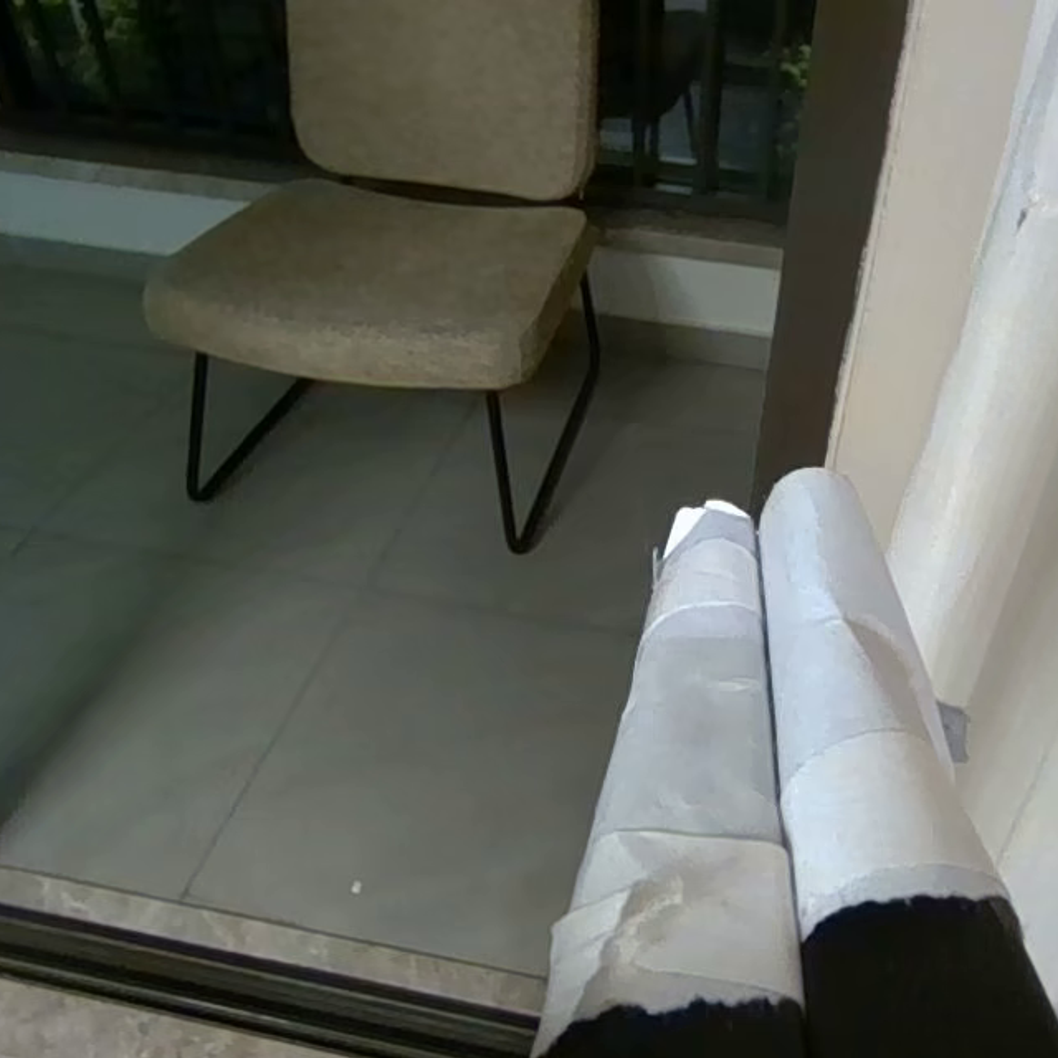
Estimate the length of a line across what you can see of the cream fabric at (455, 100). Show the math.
Real size ≈ 51.7 cm
Edge pixels: (291, 100), (594, 100)
Size in the image = 594 - 291 = 303 px
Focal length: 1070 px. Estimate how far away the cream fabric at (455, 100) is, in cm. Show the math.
Depth = focal length · real size / size in the image = 1070 · 51.7 / 303 = 182.6 cm
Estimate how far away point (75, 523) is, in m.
1.733
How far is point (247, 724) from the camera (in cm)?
144.7
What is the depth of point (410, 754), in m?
1.417
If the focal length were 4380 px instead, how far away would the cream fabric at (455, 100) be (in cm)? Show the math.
Depth = focal length · real size / size in the image = 4380 · 51.7 / 303 = 747.3 cm
